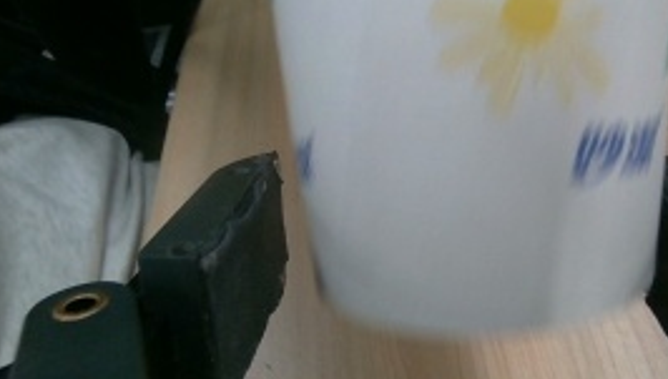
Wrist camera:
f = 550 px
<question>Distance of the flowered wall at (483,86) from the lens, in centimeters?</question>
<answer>7.4 centimeters.</answer>
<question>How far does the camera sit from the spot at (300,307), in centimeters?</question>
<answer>The spot at (300,307) sits about 23.5 centimeters away.</answer>
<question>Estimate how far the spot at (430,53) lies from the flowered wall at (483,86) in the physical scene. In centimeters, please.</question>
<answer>~0.9 centimeters</answer>
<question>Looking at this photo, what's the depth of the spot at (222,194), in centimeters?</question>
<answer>Close to 8.2 centimeters.</answer>
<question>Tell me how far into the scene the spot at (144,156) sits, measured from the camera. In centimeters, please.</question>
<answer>34.6 centimeters from the camera.</answer>
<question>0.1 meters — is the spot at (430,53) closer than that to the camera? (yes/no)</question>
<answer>yes</answer>
